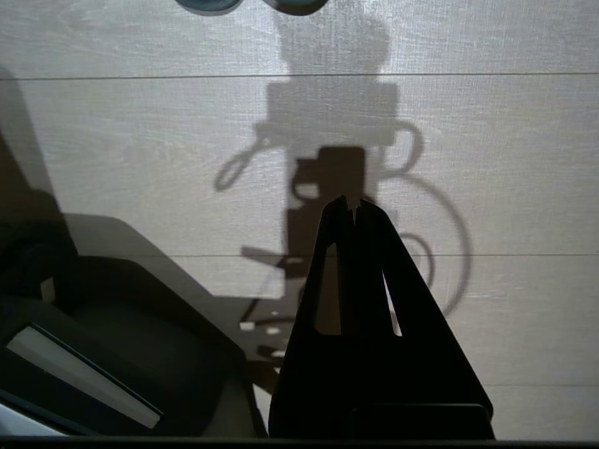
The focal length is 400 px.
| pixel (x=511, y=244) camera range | 441 mm |
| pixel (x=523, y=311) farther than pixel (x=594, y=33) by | 120 mm |
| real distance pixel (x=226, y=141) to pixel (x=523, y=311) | 400 mm |
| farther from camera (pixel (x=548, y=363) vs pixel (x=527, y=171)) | pixel (x=548, y=363) |
